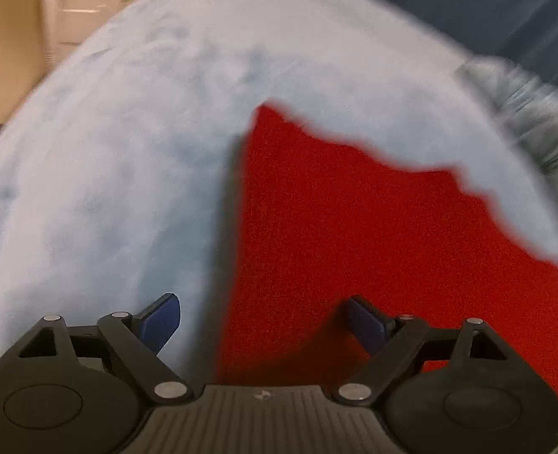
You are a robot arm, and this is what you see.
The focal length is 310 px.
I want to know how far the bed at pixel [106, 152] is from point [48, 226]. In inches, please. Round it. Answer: 3 in
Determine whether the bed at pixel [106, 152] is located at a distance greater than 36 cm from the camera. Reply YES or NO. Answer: NO
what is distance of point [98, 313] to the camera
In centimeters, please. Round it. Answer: 16 cm
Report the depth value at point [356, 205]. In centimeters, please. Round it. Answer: 24 cm
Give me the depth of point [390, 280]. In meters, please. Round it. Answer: 0.22 m
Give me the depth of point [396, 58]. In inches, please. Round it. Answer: 23 in
